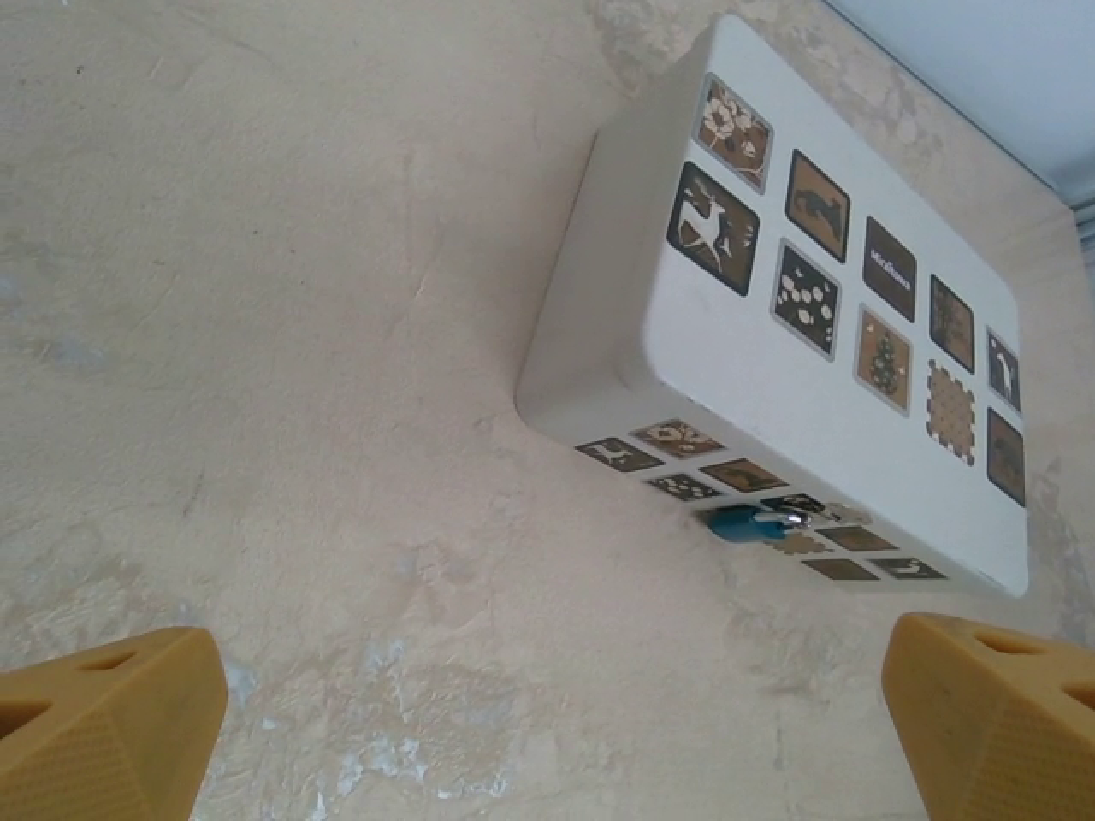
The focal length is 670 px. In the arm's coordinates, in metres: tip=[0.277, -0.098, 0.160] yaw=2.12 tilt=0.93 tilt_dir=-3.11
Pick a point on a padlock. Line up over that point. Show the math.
Padlock: pixel (757, 522)
Spot straight below the gripper: (289, 634)
Error right in the image ≈ 0.182 m
Error up in the image ≈ 0.047 m
Image right, in the arm's axes = (cos(yaw), sin(yaw)) = (cos(2.12), sin(2.12)) = (-0.522, 0.853)
Image up, in the arm's axes = (-sin(yaw), cos(yaw)) = (-0.853, -0.522)
Move = error right · image right + error up · image up = 0.182 · (-0.522, 0.853) + 0.047 · (-0.853, -0.522) = (-0.135, 0.131) m
New position = tip + move = (0.277, -0.098) + (-0.135, 0.131) = (0.142, 0.033) m
Length of the move = √((-0.135)² + 0.131²) = 0.188 m
Lined up to begin with (within 0.02 m)? 0.188 ≥ 0.02, so no
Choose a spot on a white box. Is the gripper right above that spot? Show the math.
White box: pixel (822, 327)
Spot straight below the gripper: (289, 634)
Error right in the image ≈ 0.165 m
Error up in the image ≈ 0.115 m
Image right, in the arm's axes = (cos(yaw), sin(yaw)) = (cos(2.12), sin(2.12)) = (-0.522, 0.853)
Image up, in the arm's axes = (-sin(yaw), cos(yaw)) = (-0.853, -0.522)
Move = error right · image right + error up · image up = 0.165 · (-0.522, 0.853) + 0.115 · (-0.853, -0.522) = (-0.184, 0.081) m
New position = tip + move = (0.277, -0.098) + (-0.184, 0.081) = (0.093, -0.017) m
Length of the move = √((-0.184)² + 0.081²) = 0.201 m
Lined up (within 0.02 m)? 0.201 ≥ 0.02, so no
